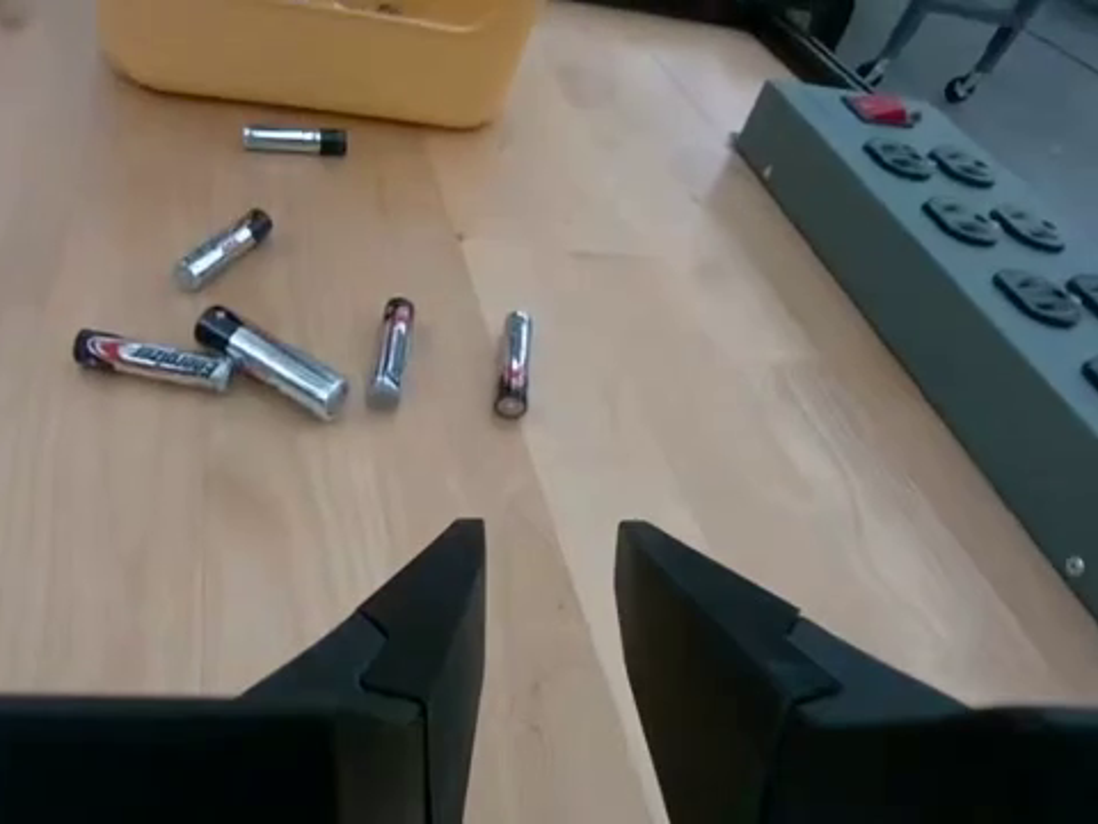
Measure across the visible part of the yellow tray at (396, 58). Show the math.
True size ≈ 16.8 cm
Edges: (115, 64), (515, 64)
Size in the image = 515 - 115 = 400 px
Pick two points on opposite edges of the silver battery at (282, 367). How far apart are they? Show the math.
True size ≈ 4.8 cm
Edges: (201, 319), (341, 402)
Size in the image = √((341 - 201)² + (402 - 319)²) = 163 px
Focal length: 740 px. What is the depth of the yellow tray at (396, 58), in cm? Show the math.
Depth = focal length × true size / size in the image = 740 × 16.8 / 400 = 31.1 cm
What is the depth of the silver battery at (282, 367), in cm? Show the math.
Depth = focal length × true size / size in the image = 740 × 4.8 / 163 = 21.8 cm
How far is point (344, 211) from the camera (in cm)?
29.1
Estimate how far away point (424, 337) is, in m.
0.25
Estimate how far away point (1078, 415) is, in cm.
23.7
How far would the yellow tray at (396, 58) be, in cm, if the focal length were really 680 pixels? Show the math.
Depth = focal length × true size / size in the image = 680 × 16.8 / 400 = 28.6 cm
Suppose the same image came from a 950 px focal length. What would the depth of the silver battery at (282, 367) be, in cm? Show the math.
Depth = focal length × true size / size in the image = 950 × 4.8 / 163 = 28.0 cm
